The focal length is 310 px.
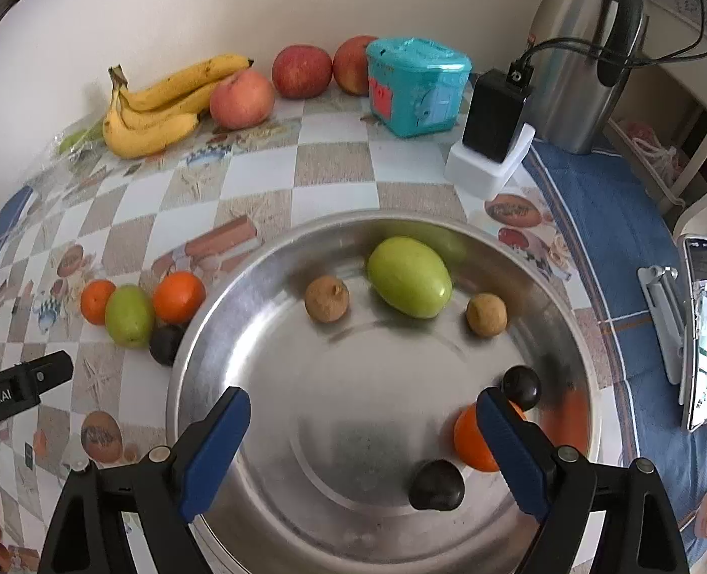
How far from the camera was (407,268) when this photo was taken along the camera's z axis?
160 millimetres

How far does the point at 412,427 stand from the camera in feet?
0.504

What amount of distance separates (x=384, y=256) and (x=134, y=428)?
0.654ft

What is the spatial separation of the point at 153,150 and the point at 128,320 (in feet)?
0.785

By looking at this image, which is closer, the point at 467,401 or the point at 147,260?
the point at 467,401

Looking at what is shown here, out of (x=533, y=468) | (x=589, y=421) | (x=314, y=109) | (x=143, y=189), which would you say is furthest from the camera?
(x=314, y=109)

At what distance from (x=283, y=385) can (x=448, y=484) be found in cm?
10.4

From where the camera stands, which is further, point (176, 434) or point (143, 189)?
point (143, 189)

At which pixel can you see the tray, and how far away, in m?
[362,413], 0.159 m

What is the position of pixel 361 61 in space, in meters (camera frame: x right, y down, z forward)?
(0.007, -0.250, 0.274)

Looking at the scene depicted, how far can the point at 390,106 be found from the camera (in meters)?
0.247

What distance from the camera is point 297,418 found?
15.8 cm

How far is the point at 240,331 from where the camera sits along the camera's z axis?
0.170m

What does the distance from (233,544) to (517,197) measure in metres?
0.313

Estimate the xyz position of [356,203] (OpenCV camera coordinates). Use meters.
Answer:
(0.002, -0.063, 0.227)

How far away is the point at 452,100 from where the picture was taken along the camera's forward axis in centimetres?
23.7

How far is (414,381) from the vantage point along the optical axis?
16.6 centimetres

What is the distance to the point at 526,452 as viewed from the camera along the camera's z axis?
0.067 m
